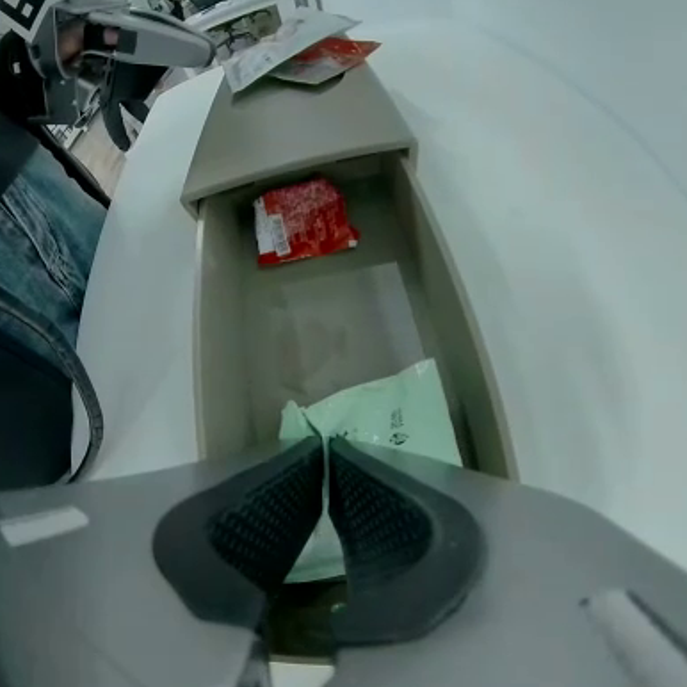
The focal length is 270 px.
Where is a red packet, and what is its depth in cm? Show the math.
Location: (305, 223)
Edge pixels: (255, 232), (346, 210)
Size in pixels = √((346 − 255)² + (232 − 210)²) = 94 px
Real size ≈ 5.7 cm
Distance = focal length × real size ÷ size in pixels = 270 × 5.7 ÷ 94 = 16.4 cm
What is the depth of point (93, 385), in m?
0.165
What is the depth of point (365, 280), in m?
0.148
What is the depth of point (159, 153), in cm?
27.4
